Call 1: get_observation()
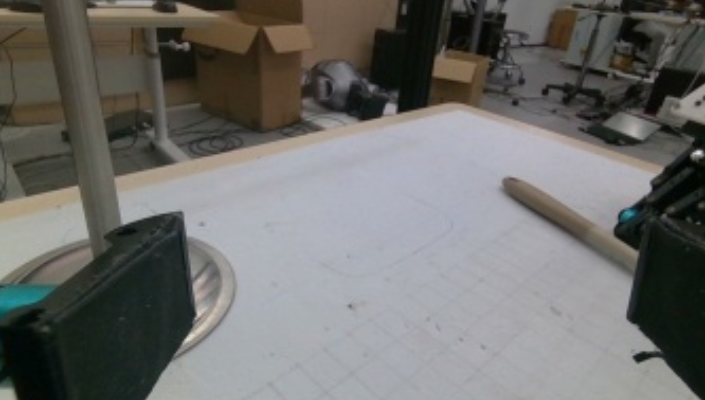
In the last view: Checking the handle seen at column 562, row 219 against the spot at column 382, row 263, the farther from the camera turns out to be the handle seen at column 562, row 219.
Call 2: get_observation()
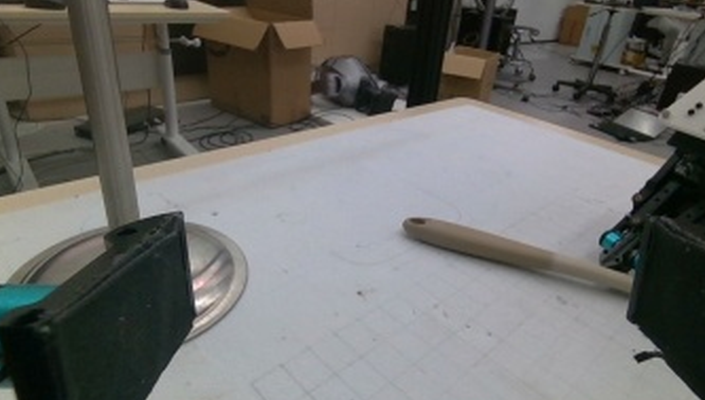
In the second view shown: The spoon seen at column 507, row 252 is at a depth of 0.36 metres.
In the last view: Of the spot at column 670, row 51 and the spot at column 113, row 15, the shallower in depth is the spot at column 113, row 15.
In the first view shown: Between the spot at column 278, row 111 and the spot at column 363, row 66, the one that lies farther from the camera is the spot at column 363, row 66.
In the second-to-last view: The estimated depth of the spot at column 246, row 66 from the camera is 2.18 metres.
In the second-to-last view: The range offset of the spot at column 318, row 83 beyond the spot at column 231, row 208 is 2.17 metres.
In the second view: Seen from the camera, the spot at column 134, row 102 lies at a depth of 2.17 metres.
